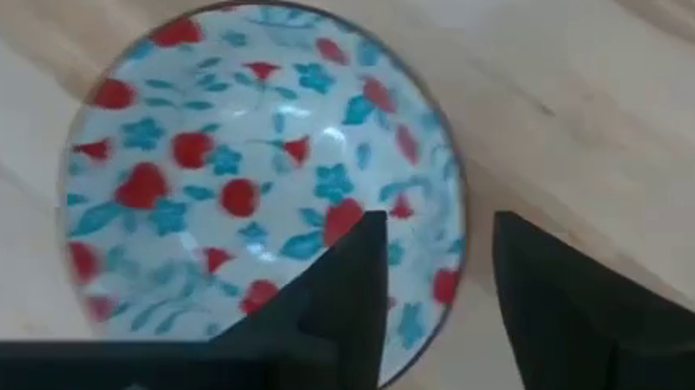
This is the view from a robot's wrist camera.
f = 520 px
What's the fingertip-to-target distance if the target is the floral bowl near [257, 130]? Roughly 10.1 centimetres.
